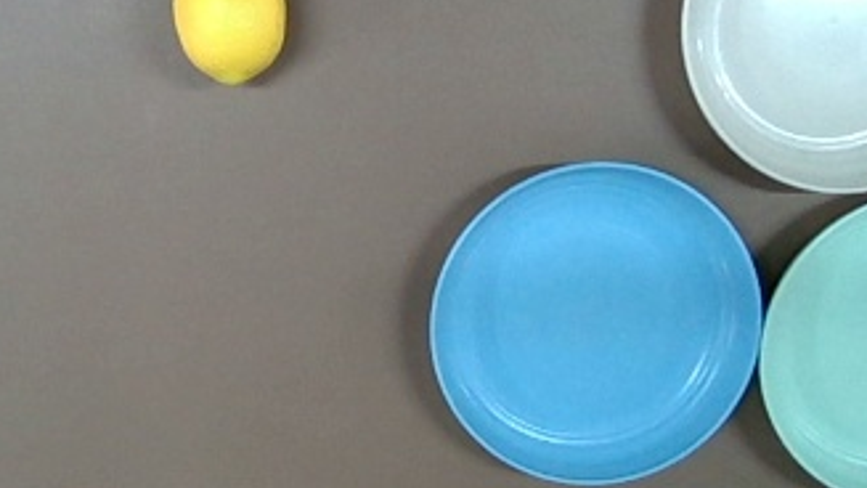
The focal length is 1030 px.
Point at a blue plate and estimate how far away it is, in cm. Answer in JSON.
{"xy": [600, 295], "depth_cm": 62.9}
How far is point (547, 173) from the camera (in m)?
0.600
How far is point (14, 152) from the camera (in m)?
0.628
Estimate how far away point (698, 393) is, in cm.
63.0
